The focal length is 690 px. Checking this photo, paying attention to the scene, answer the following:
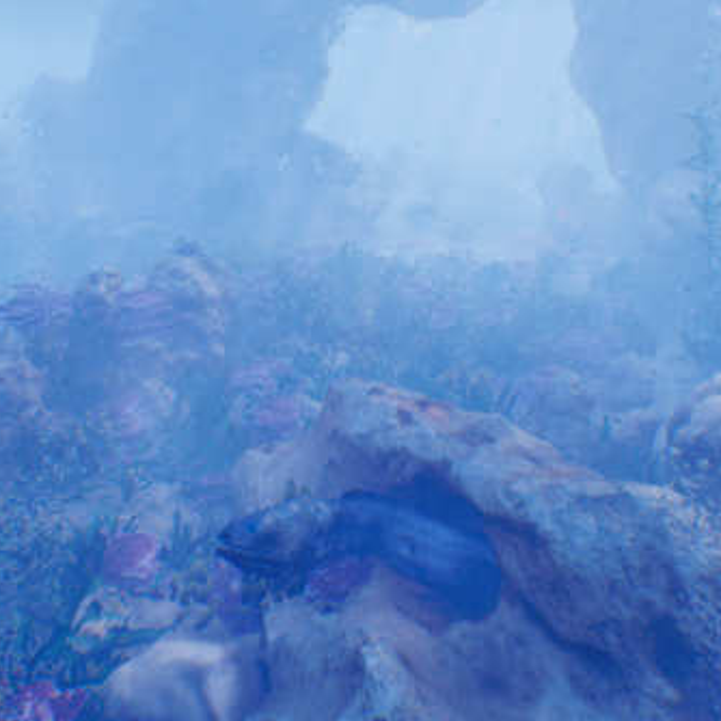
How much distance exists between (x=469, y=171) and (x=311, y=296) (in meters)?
29.7

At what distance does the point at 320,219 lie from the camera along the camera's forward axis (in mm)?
25209

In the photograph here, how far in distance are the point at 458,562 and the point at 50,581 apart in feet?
18.2

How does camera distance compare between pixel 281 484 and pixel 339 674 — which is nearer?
pixel 339 674

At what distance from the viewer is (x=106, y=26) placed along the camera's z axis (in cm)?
2467

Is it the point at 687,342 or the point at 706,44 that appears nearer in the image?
the point at 687,342

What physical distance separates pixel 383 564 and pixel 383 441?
1.49m

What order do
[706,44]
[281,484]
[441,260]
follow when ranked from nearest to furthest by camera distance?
[281,484] → [706,44] → [441,260]

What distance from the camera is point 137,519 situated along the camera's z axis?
36.7ft

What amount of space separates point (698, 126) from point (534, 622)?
12029 millimetres

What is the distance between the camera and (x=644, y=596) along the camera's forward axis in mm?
7142

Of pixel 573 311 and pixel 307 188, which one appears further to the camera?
pixel 307 188

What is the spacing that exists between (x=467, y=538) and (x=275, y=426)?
4.93 meters

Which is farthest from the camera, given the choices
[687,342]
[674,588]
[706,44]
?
[706,44]

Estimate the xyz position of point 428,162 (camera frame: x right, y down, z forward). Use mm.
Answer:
(4204, -12463, 41606)

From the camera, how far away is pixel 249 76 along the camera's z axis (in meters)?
24.3

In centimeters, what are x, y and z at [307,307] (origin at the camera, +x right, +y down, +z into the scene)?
(-122, -130, 1565)

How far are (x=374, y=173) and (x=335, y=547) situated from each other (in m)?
33.2

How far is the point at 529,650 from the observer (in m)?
7.68

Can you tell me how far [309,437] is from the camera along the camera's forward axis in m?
10.9

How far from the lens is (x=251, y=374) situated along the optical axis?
13352 millimetres

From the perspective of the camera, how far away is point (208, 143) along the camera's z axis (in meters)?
25.7

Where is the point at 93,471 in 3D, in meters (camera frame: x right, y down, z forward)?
(-4.41, 1.72, 11.77)
